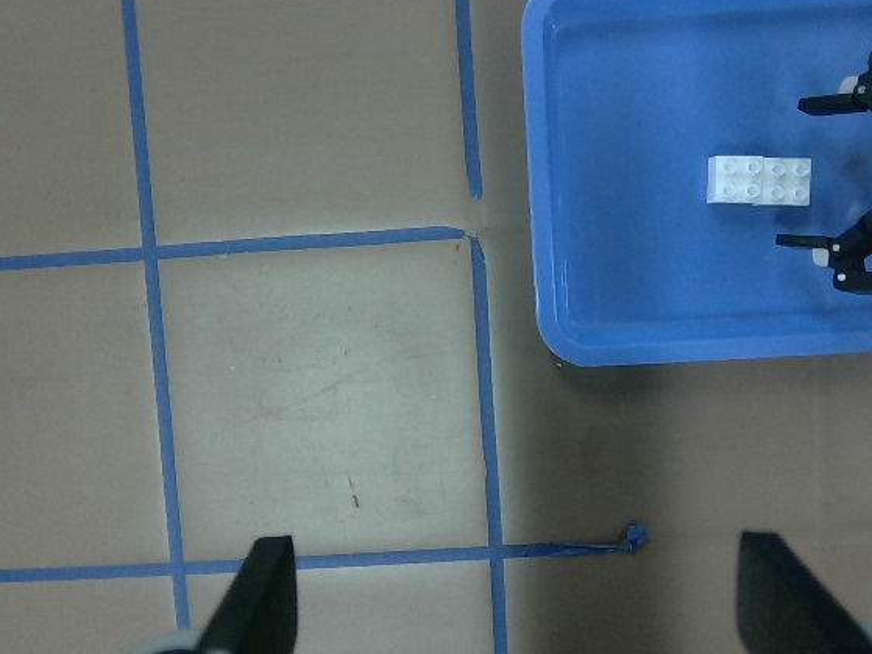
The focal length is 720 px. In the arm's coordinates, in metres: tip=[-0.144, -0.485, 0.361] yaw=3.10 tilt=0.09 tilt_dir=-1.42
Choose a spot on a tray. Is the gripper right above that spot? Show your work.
Tray: at (659, 69)
Spot straight below the gripper: (494, 349)
Error right in the picture ≈ 0.119 m
Error up in the picture ≈ 0.198 m
Picture right, in the arm's axes = (cos(yaw), sin(yaw)) = (cos(3.10), sin(3.10)) = (-0.999, 0.042)
Picture up, in the arm's axes = (-sin(yaw), cos(yaw)) = (-0.042, -0.999)
Move = error right × picture right + error up × picture up = 0.119 × (-0.999, 0.042) + 0.198 × (-0.042, -0.999) = (-0.127, -0.193) m
Goal = tip + move = (-0.144, -0.485) + (-0.127, -0.193) = (-0.271, -0.678) m
Distance to move = √((-0.127)² + (-0.193)²) = 0.231 m
Lined up (within 0.02 m)? 0.231 ≥ 0.02, so no
